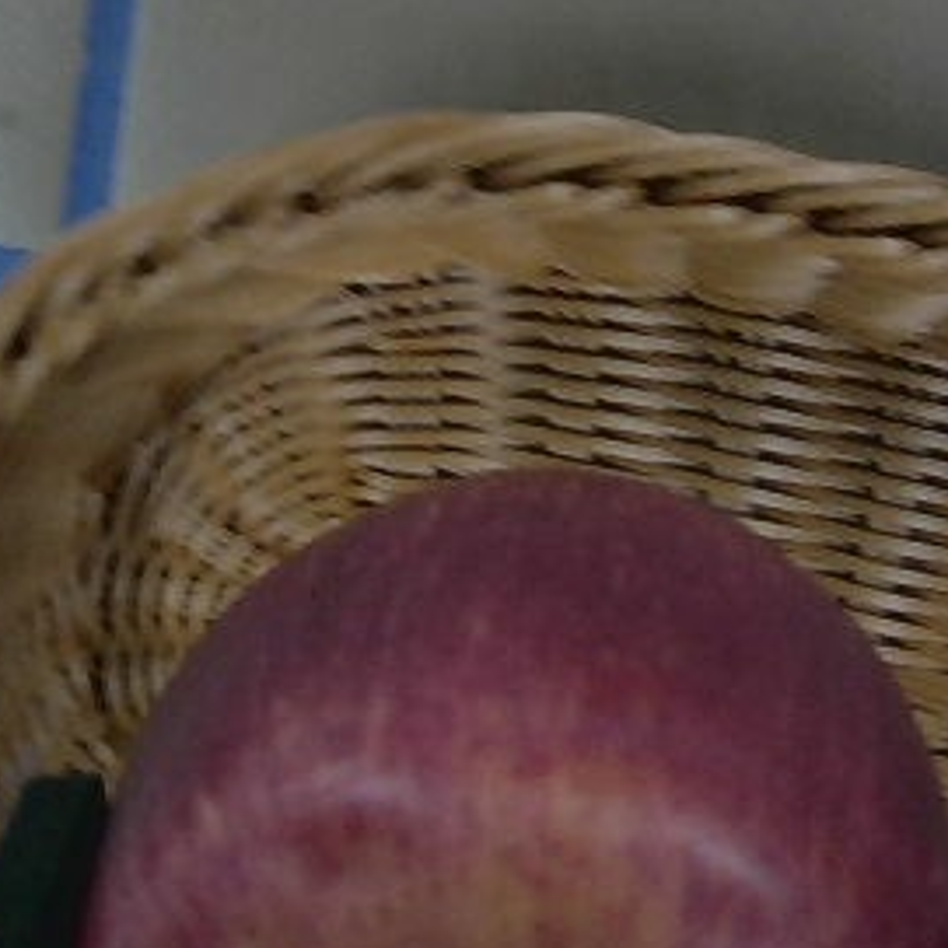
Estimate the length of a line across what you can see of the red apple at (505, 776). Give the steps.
Physical size ≈ 7.0 cm
Endpoints: (127, 776), (932, 776)
Size in the image = 932 − 127 = 805 px
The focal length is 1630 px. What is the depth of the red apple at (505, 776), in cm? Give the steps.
Depth = focal length × physical size ÷ size in the image = 1630 × 7.0 ÷ 805 = 14.2 cm
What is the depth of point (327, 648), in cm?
14.1
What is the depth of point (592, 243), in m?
0.269
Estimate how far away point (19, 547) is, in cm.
29.6
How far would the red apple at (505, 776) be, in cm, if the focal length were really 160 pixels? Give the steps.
Depth = focal length × physical size ÷ size in the image = 160 × 7.0 ÷ 805 = 1.4 cm
